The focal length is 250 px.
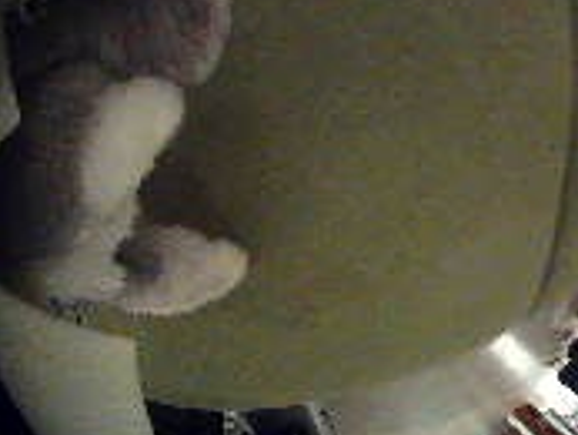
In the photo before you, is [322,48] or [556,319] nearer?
[322,48]

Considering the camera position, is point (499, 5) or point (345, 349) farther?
point (345, 349)

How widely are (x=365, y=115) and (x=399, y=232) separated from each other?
81mm

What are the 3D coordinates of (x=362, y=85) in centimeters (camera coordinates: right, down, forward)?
(3.7, -7.4, 12.5)

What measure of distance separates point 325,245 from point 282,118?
80 mm

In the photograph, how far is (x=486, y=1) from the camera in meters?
0.093

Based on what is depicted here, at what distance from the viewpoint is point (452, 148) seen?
0.136m

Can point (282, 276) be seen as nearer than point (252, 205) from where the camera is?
No

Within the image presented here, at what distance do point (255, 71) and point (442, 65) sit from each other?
114 mm

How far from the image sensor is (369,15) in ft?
0.359

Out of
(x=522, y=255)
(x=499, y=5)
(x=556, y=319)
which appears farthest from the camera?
(x=556, y=319)

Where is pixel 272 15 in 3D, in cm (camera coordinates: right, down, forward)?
(-1.8, -10.3, 11.2)

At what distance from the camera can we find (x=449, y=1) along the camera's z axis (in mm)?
99

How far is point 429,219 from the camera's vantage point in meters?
0.155

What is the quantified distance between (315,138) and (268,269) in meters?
0.086

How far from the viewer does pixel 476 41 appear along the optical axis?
0.107m

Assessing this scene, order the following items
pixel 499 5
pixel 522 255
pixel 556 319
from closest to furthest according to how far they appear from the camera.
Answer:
pixel 499 5
pixel 522 255
pixel 556 319

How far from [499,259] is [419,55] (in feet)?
0.625

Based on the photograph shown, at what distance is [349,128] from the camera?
134 mm

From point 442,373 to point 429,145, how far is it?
1285 millimetres

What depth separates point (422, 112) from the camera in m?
0.128

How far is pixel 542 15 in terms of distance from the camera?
0.281 feet

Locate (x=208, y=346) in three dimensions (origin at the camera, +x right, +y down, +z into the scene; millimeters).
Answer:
(-69, 100, 199)
